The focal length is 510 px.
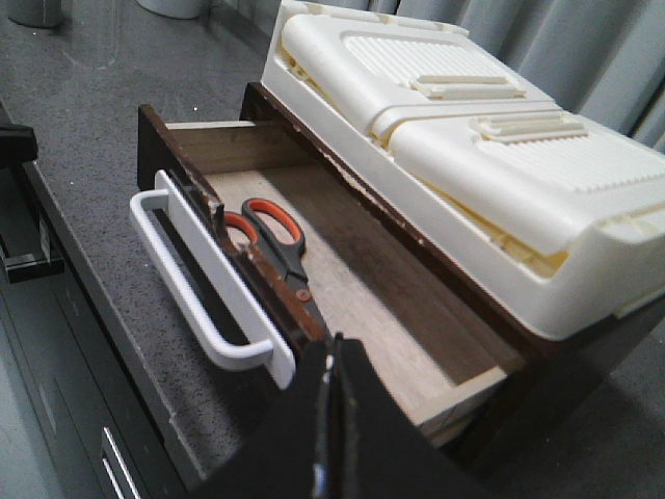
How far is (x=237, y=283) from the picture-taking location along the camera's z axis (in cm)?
29.2

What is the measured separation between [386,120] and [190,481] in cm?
30.1

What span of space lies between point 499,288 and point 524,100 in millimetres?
230

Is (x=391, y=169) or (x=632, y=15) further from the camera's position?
(x=632, y=15)

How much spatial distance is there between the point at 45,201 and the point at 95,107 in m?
0.214

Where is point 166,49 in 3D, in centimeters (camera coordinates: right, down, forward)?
(-32.0, -35.7, 96.6)

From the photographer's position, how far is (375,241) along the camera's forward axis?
440 millimetres

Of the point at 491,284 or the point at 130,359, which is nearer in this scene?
the point at 491,284

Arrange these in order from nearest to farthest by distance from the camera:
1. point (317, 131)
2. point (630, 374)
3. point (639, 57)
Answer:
point (317, 131) < point (630, 374) < point (639, 57)

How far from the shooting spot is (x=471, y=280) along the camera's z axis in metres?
0.304

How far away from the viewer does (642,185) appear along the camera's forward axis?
35.2 cm

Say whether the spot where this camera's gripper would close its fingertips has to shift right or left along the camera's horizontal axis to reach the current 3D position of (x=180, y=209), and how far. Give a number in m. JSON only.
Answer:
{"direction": "left", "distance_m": 0.106}

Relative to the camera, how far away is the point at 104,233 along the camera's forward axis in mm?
540

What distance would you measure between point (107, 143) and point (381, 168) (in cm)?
46.6

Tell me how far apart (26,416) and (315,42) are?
0.997 metres

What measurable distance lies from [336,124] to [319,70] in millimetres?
45

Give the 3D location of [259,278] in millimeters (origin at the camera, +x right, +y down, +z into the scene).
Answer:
(-43, 22, 286)

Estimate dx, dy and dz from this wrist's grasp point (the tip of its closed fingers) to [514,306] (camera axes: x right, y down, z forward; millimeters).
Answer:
(99, 6, 169)

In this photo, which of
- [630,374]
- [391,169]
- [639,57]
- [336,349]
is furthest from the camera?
[639,57]

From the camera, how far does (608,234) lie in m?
0.256

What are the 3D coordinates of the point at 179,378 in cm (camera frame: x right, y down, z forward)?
(-13.2, 11.8, 43.0)

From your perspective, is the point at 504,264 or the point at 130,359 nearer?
the point at 504,264

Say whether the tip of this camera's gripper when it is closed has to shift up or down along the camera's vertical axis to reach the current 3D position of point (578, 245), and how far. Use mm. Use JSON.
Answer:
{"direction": "up", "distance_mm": 28}

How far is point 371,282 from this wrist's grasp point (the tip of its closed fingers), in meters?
0.291

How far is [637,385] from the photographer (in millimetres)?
603

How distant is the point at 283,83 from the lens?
0.421 meters

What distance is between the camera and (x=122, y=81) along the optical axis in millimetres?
810
